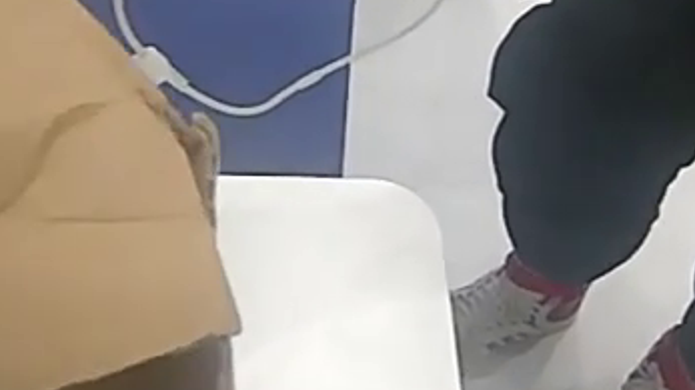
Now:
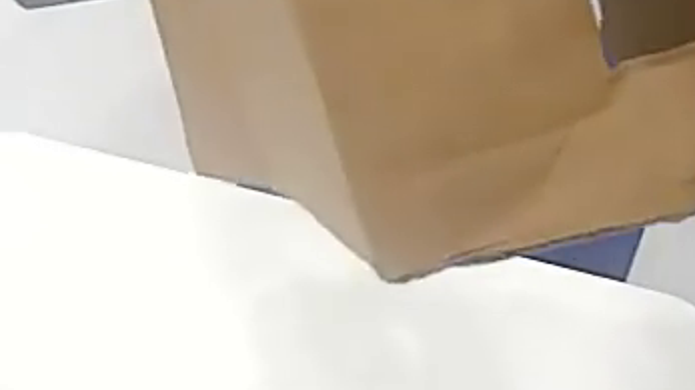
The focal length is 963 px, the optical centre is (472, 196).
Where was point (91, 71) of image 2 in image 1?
out of view
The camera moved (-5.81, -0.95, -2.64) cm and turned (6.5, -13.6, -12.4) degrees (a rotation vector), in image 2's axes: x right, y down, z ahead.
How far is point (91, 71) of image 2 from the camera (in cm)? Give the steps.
In image 1: out of view, so can't triangulate
Estimated depth ~ 183.3 cm
